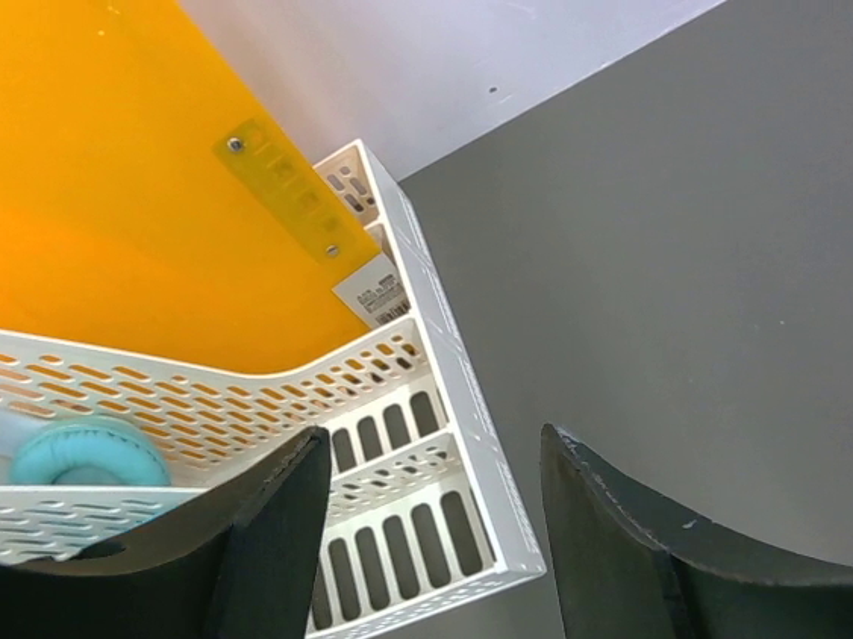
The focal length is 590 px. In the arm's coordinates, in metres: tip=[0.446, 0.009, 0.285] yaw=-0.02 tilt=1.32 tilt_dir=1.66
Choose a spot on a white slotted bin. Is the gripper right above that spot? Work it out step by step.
White slotted bin: pixel (429, 530)
Where the gripper would land: (606, 554)
Gap right in the image ≈ -0.117 m
Gap up in the image ≈ 0.022 m
Image right, in the arm's axes = (cos(yaw), sin(yaw)) = (cos(-0.02), sin(-0.02)) = (1.000, -0.020)
Image up, in the arm's axes = (-sin(yaw), cos(yaw)) = (0.020, 1.000)
Move = gap right × image right + gap up × image up = -0.117 × (1.000, -0.020) + 0.022 × (0.020, 1.000) = (-0.117, 0.024) m
New position = tip + move = (0.446, 0.009) + (-0.117, 0.024) = (0.329, 0.033) m
Distance to move = √((-0.117)² + 0.024²) = 0.119 m
Lined up (within 0.02 m)? 0.119 ≥ 0.02, so no
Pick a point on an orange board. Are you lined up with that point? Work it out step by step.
Orange board: pixel (99, 218)
Where the gripper would land: (606, 554)
Gap right in the image ≈ -0.216 m
Gap up in the image ≈ 0.164 m
Image right, in the arm's axes = (cos(yaw), sin(yaw)) = (cos(-0.02), sin(-0.02)) = (1.000, -0.020)
Image up, in the arm's axes = (-sin(yaw), cos(yaw)) = (0.020, 1.000)
Move = gap right × image right + gap up × image up = -0.216 × (1.000, -0.020) + 0.164 × (0.020, 1.000) = (-0.213, 0.168) m
New position = tip + move = (0.446, 0.009) + (-0.213, 0.168) = (0.233, 0.177) m
Distance to move = √((-0.213)² + 0.168²) = 0.271 m
Lined up (within 0.02 m)? 0.271 ≥ 0.02, so no
